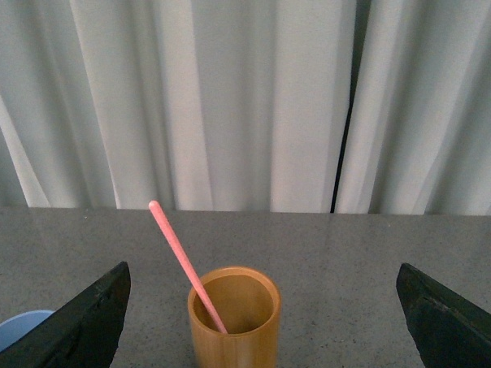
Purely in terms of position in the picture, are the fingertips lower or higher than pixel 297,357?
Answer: higher
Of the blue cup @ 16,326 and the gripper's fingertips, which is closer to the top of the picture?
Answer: the gripper's fingertips
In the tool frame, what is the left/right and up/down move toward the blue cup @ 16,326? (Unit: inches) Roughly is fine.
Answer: 8 to the left, 7 down
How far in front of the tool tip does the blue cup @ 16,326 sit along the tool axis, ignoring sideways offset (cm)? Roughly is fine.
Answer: 11
